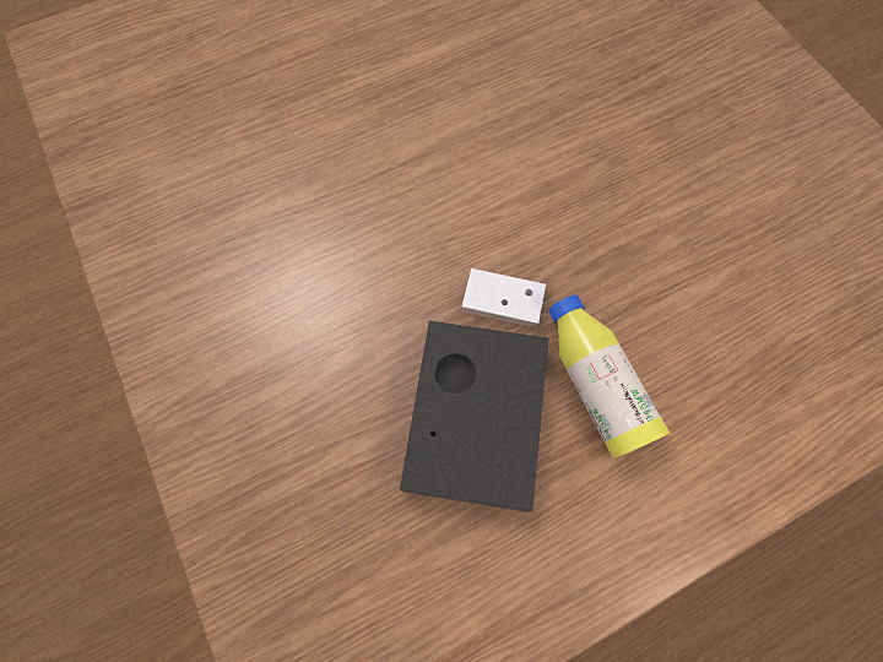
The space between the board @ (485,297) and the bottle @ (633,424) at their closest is 0.009 m.
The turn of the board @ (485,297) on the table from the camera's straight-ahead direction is 76°.
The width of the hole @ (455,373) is 0.036 m.
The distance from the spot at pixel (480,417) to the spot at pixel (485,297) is 0.119 m.
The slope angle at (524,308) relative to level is 0°.
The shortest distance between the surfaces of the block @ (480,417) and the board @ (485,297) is 0.019 m.
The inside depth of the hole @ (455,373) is 0.014 m.
